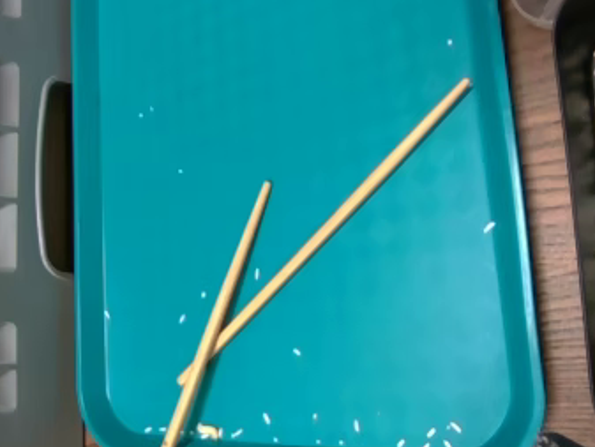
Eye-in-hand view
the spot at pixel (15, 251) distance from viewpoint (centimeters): 38.2
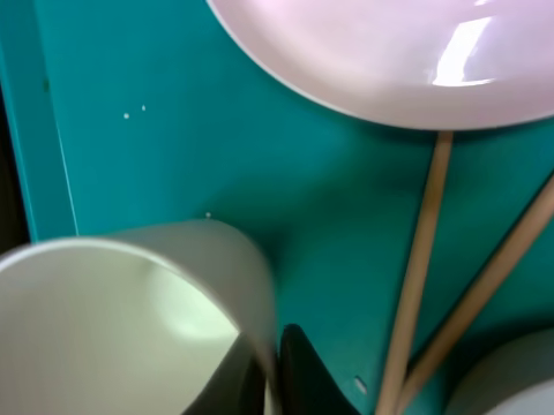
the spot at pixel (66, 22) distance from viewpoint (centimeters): 17.3
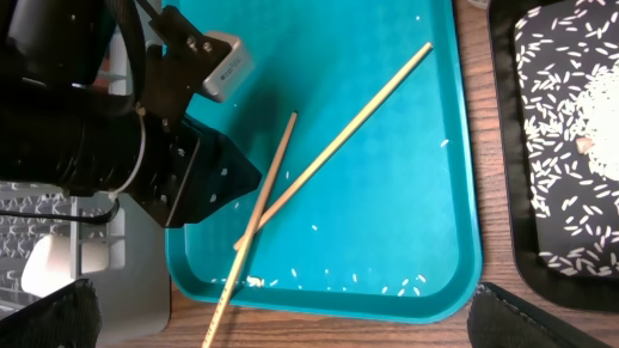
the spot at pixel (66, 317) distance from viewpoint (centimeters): 8.0
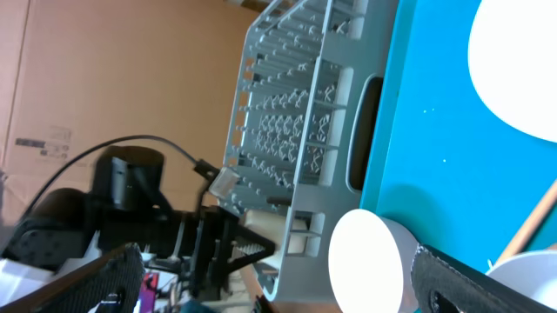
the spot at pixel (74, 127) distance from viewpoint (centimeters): 82.0
